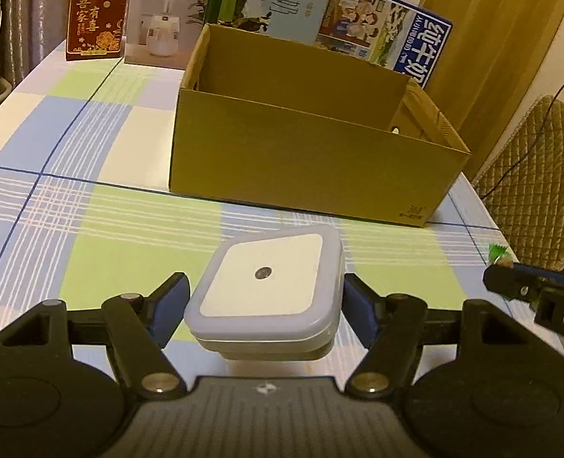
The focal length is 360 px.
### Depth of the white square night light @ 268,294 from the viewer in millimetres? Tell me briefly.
Around 135 mm.

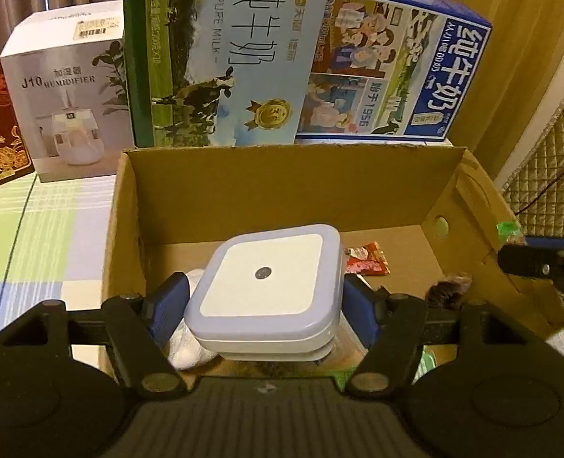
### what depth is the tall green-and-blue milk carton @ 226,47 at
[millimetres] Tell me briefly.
I'd estimate 325 mm.

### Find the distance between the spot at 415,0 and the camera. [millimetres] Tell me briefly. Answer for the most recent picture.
Its depth is about 366 mm.

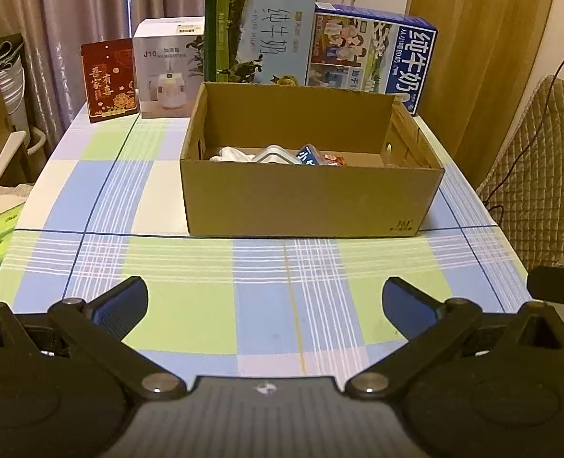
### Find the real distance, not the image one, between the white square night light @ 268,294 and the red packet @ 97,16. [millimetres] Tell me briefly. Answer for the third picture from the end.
About 608 mm, straight-line.

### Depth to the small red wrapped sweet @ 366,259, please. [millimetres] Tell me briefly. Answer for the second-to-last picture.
Roughly 377 mm.

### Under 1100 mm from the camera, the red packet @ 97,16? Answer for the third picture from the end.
yes

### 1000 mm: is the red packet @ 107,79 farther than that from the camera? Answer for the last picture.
no

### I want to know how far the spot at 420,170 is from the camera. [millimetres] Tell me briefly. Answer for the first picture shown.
Looks like 391 mm.

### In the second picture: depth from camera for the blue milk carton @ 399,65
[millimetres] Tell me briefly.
Around 436 mm.

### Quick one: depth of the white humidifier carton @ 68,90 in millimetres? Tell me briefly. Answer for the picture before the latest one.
Around 299 mm.

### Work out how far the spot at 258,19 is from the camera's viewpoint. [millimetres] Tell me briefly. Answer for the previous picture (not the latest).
It's about 308 mm away.

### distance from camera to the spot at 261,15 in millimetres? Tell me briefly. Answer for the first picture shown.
About 538 mm.

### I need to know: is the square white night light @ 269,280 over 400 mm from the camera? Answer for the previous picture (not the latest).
no

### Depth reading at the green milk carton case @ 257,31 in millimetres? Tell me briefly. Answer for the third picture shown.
It's 588 mm away.

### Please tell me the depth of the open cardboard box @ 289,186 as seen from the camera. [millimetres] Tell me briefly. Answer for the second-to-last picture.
Approximately 326 mm.

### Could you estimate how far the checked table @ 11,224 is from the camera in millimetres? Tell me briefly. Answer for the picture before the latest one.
That's 334 mm.

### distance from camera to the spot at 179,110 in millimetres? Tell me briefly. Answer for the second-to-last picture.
The spot at 179,110 sits about 369 mm away.

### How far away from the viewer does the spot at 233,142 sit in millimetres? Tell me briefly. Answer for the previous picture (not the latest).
Somewhere near 432 mm.

